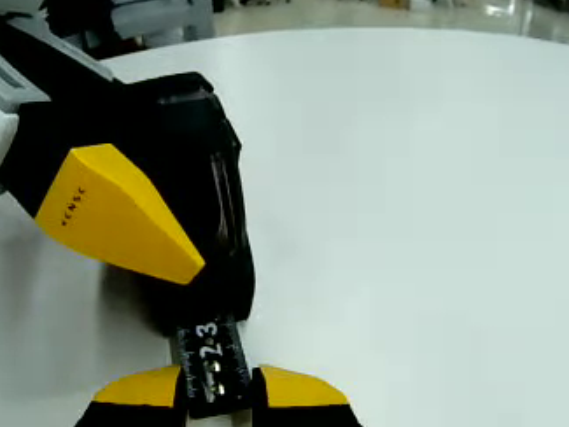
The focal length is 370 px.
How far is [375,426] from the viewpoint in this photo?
0.126 meters

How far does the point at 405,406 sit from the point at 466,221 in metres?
0.125

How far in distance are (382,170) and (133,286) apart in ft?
0.577

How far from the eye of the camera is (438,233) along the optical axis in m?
0.206

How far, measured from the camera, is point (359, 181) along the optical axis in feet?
0.795

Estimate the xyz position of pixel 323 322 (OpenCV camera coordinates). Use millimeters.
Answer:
(18, 50, 163)

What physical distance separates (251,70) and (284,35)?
0.520 feet

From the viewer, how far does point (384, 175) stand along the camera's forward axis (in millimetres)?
246

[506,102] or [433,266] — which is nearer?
[433,266]

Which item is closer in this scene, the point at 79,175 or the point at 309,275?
the point at 79,175

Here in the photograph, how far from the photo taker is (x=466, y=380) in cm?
13.8

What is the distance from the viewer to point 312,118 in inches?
12.11

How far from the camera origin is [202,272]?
5.39 inches

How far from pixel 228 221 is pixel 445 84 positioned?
34.4cm

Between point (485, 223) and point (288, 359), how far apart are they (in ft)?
0.490

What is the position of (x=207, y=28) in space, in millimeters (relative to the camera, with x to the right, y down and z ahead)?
(-202, -513, 924)

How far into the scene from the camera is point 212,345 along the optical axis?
12.4 centimetres

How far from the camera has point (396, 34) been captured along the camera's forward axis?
0.528 meters

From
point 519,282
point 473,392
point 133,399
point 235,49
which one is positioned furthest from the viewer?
point 235,49

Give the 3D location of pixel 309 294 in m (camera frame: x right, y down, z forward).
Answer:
(0.012, 0.039, 0.176)

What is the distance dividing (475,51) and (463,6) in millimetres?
4459

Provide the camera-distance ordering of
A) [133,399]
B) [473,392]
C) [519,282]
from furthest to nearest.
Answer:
[519,282], [473,392], [133,399]
